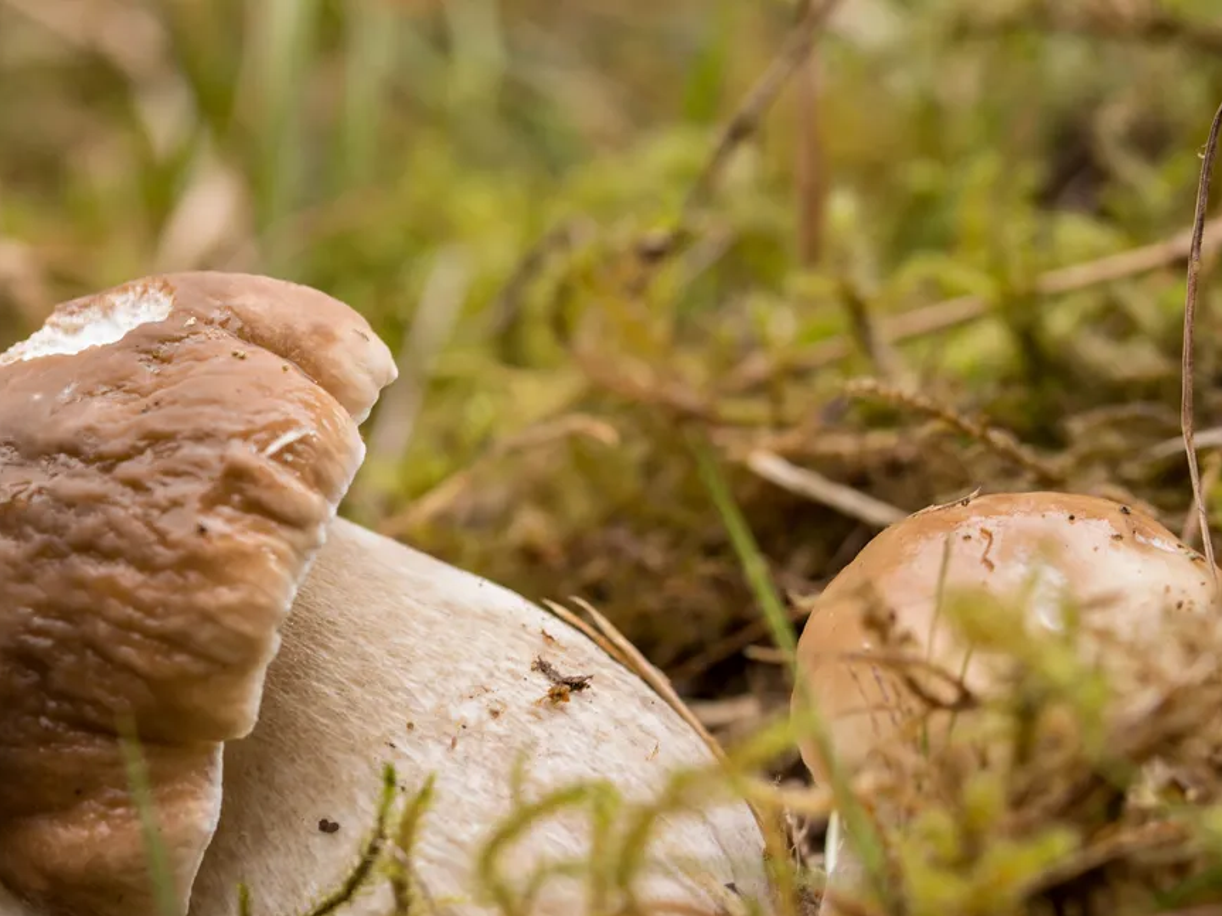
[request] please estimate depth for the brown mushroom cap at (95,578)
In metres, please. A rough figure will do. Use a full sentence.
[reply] The range from the camera to the brown mushroom cap at (95,578) is 0.21 metres.
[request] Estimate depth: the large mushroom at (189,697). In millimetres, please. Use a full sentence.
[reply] From the viewpoint of this photo, the large mushroom at (189,697) is 210 millimetres away.
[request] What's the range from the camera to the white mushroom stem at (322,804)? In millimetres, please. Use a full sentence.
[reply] Seen from the camera, the white mushroom stem at (322,804) lies at a depth of 236 millimetres.
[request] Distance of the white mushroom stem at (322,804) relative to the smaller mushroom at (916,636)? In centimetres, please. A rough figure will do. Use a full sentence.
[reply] A string stretched from the smaller mushroom at (916,636) to the white mushroom stem at (322,804) would measure 8 centimetres.
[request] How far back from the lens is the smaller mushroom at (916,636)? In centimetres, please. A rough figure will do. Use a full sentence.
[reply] The estimated depth of the smaller mushroom at (916,636) from the camera is 21 centimetres.
